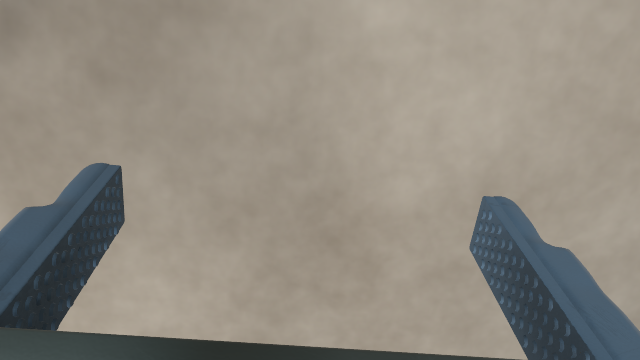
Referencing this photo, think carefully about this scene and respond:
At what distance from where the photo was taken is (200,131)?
1091 millimetres

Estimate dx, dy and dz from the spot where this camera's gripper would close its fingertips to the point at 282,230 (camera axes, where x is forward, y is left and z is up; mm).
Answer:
(1034, 82, -108)

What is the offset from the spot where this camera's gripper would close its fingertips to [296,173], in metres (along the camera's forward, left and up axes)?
(0.975, 0.046, 0.023)

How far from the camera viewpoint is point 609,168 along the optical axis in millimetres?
1155

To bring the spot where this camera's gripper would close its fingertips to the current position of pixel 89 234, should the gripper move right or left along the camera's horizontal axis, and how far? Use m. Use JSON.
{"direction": "left", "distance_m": 0.054}

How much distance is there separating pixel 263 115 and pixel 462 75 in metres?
0.417

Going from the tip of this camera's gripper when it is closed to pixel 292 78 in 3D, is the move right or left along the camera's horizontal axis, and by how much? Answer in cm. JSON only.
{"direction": "left", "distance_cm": 5.1}

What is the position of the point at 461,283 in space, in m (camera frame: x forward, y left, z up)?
(1.276, -0.349, -0.255)

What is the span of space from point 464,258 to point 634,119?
0.476 metres

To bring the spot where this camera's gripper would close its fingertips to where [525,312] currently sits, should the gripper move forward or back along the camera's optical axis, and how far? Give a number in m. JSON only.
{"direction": "back", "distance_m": 0.036}

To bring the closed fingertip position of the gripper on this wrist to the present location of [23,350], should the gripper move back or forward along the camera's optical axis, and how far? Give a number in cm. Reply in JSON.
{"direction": "back", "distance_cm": 9.4}

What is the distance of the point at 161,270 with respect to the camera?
4.051 feet

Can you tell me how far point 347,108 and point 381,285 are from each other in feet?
1.513

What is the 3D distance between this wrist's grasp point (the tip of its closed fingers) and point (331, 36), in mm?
901

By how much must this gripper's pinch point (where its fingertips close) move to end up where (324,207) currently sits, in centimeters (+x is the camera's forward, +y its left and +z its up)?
(101.2, -1.5, -5.4)

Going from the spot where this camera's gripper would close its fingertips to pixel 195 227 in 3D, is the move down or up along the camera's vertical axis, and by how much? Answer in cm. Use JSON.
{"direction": "down", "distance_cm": 10.0}

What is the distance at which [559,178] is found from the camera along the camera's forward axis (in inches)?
45.74

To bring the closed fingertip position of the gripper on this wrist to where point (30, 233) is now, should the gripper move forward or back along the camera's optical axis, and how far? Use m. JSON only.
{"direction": "back", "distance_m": 0.048}

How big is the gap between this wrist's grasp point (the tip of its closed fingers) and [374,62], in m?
0.917

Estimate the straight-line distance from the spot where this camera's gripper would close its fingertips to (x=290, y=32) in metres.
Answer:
0.899
